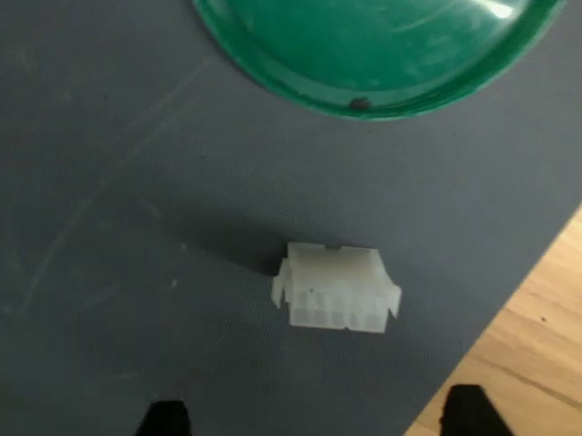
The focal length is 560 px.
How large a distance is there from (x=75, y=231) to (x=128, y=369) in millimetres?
43

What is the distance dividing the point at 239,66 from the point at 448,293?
0.08 metres

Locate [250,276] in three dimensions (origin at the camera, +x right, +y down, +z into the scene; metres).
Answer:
(-0.011, 0.016, 0.150)

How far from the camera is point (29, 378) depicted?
0.521 ft

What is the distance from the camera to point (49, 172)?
0.14 meters

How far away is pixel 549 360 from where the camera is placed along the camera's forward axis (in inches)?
6.42

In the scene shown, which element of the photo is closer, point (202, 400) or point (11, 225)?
point (11, 225)

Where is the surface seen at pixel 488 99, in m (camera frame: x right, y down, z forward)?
(0.048, -0.029, 0.136)

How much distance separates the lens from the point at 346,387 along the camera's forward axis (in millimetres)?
164

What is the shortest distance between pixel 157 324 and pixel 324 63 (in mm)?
82

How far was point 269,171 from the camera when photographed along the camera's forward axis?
0.14m

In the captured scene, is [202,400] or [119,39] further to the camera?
[202,400]

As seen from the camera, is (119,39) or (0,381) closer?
(119,39)

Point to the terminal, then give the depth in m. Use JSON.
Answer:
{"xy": [335, 288], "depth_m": 0.127}

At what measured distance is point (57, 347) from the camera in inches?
6.12

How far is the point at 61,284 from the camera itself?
0.15m

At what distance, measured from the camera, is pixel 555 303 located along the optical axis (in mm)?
157

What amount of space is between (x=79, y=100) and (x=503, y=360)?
0.13 metres
